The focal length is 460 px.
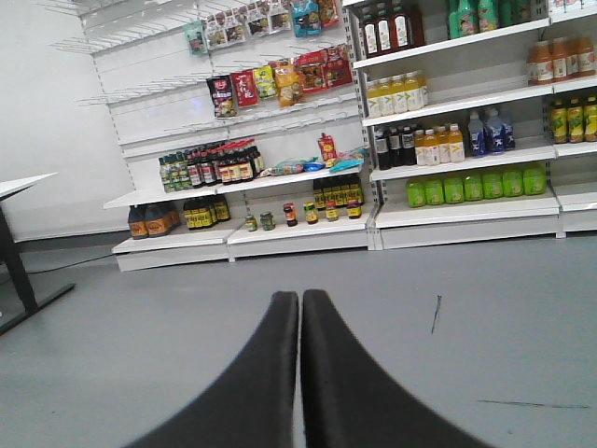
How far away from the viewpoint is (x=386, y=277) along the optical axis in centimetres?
218.5

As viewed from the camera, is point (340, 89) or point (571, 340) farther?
point (340, 89)

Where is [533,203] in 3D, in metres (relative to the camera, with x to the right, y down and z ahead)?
(1.153, -0.038, 2.266)

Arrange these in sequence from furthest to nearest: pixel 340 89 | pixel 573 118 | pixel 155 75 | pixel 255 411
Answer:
pixel 155 75 → pixel 340 89 → pixel 573 118 → pixel 255 411

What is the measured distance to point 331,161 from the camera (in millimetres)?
2638

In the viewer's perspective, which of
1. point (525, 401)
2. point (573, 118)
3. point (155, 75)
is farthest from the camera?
point (155, 75)

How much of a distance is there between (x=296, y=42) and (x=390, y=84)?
0.679 m

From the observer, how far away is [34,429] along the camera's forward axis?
167.5 centimetres

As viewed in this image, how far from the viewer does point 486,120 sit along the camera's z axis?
2.291m

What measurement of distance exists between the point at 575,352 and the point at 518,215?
35.22 inches

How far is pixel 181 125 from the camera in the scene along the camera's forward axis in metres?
3.075

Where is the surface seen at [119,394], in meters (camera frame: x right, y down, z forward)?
(-0.670, 0.697, 1.769)

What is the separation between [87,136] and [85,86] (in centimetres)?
36.1

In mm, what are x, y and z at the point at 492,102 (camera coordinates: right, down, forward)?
(917, -510, 2179)

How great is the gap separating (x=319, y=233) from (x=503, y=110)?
1.136 m

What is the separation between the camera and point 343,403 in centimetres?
7.0

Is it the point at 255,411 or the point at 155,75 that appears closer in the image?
the point at 255,411

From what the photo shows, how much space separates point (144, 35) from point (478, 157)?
2133 mm

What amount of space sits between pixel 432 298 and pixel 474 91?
3.816 feet

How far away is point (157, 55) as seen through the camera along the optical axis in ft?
9.667

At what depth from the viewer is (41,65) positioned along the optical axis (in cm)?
326.3

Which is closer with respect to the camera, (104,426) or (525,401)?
(525,401)

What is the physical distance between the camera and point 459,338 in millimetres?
1638
